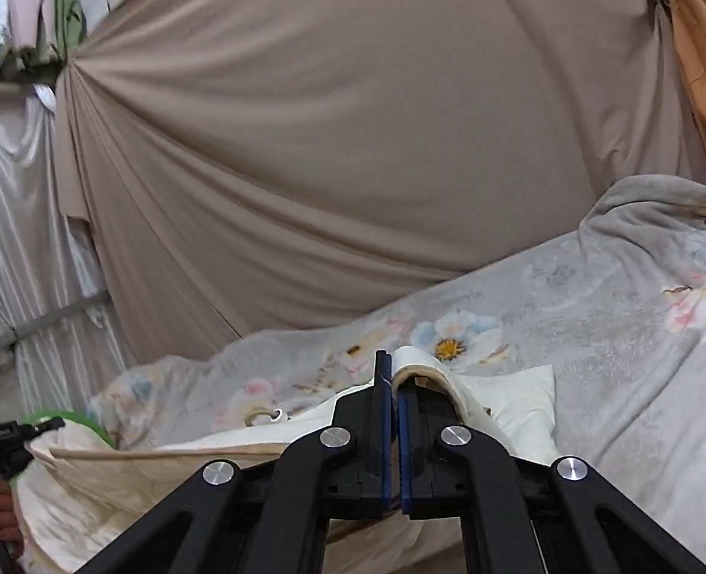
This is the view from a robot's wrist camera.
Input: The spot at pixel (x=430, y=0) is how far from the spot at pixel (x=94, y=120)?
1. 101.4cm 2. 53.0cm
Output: 1
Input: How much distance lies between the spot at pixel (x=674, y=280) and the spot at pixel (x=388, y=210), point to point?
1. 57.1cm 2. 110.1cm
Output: 1
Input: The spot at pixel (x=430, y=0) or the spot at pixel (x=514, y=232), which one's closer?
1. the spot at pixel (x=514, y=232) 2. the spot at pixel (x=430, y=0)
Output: 2
